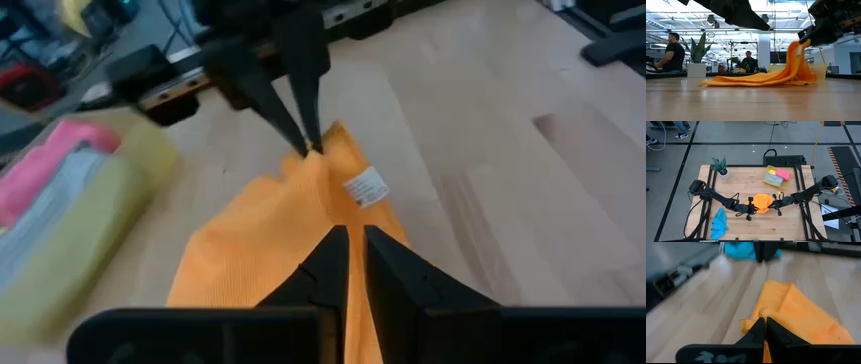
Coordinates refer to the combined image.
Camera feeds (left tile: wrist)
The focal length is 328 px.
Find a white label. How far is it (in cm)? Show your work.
Pixel: (366, 189)
Endpoints: (352, 198), (382, 178)
Span in the image = √((382 - 352)² + (198 - 178)²) = 36 px
Actual span ≈ 1.8 cm
Distance = focal length · actual span / span in the image = 328 · 1.8 / 36 = 16.4 cm
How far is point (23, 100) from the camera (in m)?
3.06
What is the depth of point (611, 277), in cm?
18.6
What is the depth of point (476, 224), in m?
0.23
